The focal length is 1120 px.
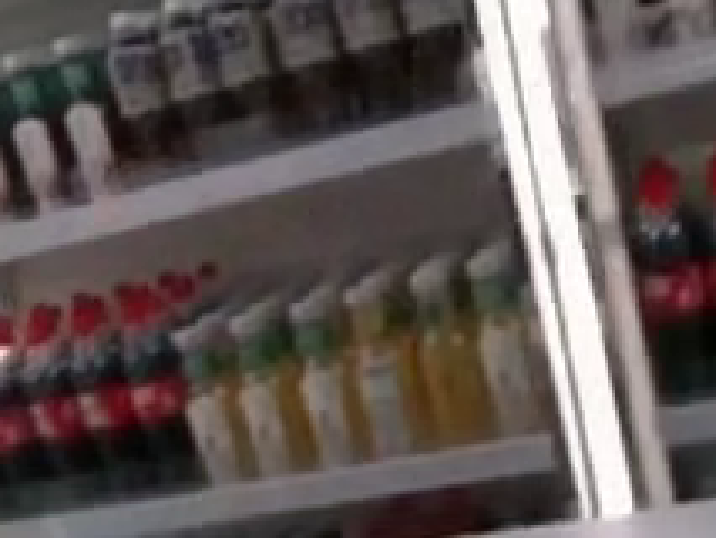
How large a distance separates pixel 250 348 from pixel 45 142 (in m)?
0.359

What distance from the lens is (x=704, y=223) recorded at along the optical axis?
3.775 ft

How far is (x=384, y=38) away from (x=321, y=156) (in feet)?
0.494

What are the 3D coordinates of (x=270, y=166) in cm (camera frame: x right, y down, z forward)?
(-9.4, -11.0, 126.4)

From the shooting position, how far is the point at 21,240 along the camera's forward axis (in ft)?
4.620

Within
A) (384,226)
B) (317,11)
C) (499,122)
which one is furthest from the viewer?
(384,226)

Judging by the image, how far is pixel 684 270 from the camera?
1.147 meters

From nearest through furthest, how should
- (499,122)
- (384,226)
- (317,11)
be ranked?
(499,122) < (317,11) < (384,226)

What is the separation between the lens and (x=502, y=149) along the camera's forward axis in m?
1.080

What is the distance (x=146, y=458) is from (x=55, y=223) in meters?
0.306

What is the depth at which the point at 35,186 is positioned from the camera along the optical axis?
1416 millimetres

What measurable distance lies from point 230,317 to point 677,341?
1.814 feet

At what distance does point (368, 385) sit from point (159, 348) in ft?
0.880

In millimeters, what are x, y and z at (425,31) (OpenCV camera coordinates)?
(76, -255, 1252)

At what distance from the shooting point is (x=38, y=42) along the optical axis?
1751 mm

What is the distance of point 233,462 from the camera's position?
133.0 centimetres

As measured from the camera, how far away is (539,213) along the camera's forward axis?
1060mm

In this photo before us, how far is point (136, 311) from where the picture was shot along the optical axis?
1.376 m

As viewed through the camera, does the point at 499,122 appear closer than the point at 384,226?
Yes

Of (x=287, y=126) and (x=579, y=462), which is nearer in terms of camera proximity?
(x=579, y=462)

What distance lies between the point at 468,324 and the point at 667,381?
0.227m

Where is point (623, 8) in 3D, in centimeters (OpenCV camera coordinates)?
(27.6, -26.6, 117.1)

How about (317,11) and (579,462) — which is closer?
(579,462)
